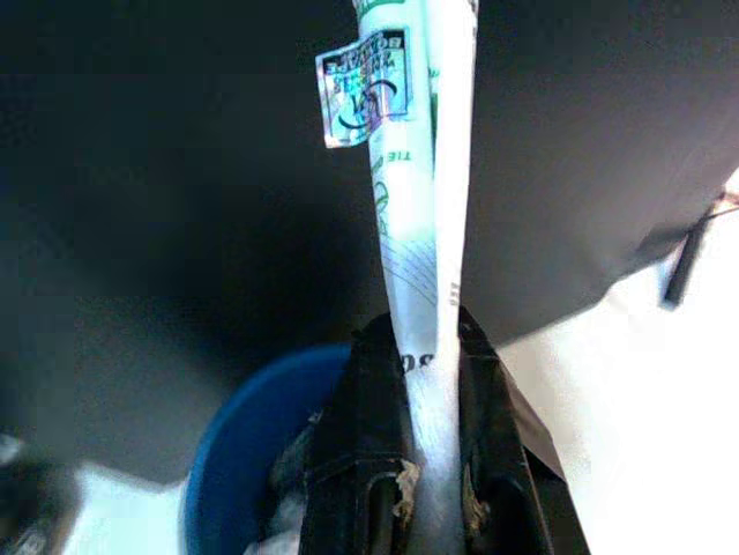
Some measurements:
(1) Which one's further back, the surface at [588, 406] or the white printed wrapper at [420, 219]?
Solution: The surface at [588, 406]
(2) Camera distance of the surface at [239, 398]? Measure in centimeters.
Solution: 42.8cm
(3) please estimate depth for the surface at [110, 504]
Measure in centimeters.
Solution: 64.9cm
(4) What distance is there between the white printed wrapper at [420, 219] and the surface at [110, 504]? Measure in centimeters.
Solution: 75.7cm
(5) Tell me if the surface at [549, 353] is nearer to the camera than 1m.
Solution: Yes
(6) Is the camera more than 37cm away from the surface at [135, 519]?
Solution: Yes
